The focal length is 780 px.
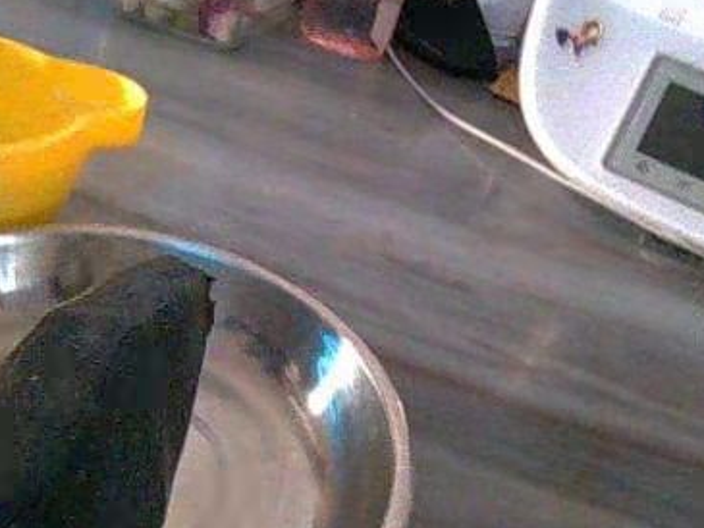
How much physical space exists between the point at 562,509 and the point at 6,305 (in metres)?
0.186

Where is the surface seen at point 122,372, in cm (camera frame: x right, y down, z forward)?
(-2.1, 1.0, 7.2)

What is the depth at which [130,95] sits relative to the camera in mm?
290

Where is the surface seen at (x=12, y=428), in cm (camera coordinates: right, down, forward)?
(-2.7, 1.3, 6.4)

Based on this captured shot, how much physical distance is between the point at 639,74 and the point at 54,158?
1.152 ft

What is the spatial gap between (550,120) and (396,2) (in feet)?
0.654

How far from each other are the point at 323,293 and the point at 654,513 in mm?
147

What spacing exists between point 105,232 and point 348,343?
0.088 metres

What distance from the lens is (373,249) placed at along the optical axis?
360 mm

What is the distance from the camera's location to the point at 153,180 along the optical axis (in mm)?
354

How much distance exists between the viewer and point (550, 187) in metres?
0.488

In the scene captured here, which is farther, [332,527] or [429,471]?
[429,471]

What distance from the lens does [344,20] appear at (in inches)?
23.69

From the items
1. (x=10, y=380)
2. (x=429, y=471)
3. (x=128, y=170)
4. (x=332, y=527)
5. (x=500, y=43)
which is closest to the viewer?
(x=10, y=380)

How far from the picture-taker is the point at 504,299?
1.170ft

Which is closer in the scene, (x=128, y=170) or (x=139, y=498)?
(x=139, y=498)

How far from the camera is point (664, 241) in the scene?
1.524 ft

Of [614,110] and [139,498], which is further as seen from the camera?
[614,110]

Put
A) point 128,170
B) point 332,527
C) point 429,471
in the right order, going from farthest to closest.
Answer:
1. point 128,170
2. point 429,471
3. point 332,527

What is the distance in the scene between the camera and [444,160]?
0.475 meters

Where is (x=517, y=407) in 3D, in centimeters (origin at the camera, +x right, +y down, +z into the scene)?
(6.3, 5.4, 29.3)

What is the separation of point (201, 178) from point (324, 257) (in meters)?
0.075

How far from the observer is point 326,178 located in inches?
16.05
